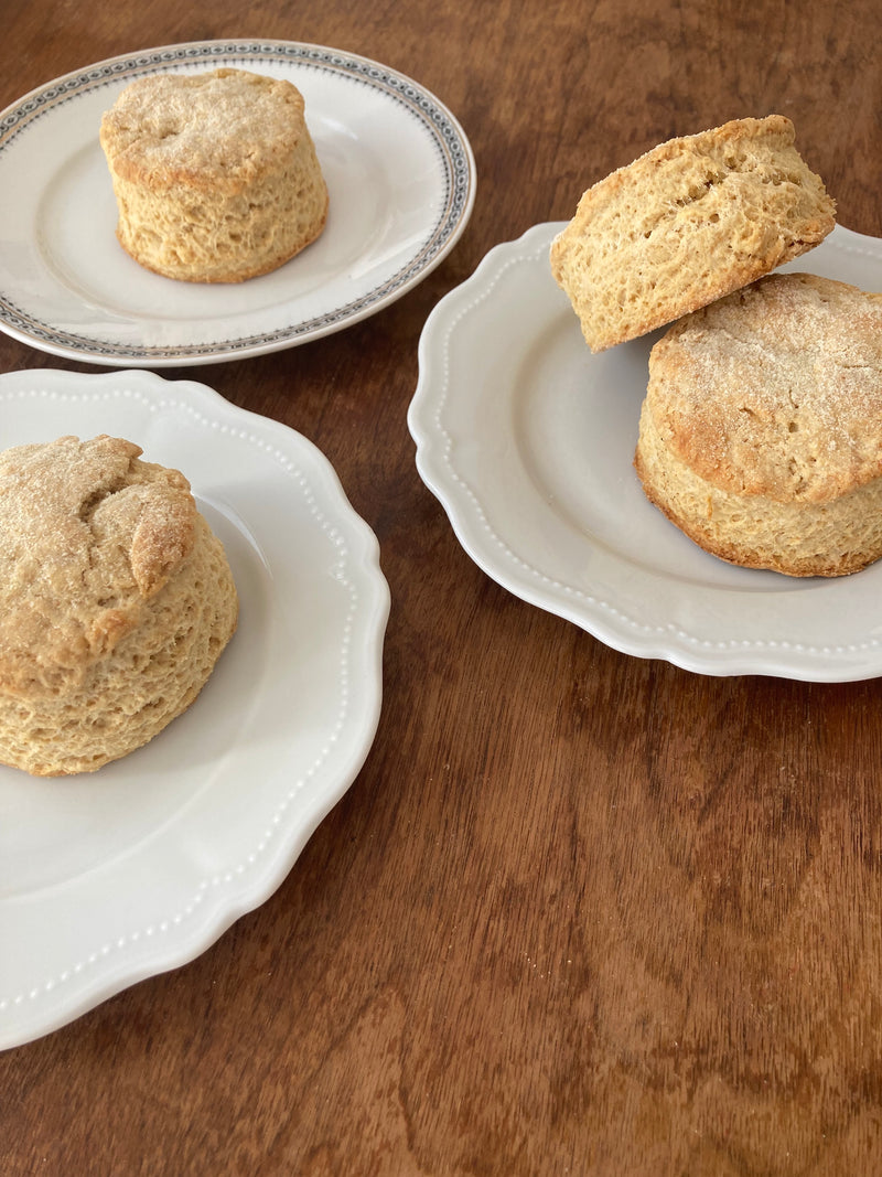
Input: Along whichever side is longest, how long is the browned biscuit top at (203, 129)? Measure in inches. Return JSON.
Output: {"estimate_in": 2.4}
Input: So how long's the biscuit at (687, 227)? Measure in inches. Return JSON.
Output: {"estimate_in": 2.7}
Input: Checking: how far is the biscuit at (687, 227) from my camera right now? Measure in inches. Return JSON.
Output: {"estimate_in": 13.5}
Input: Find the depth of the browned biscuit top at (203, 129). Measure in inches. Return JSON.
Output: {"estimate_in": 16.2}
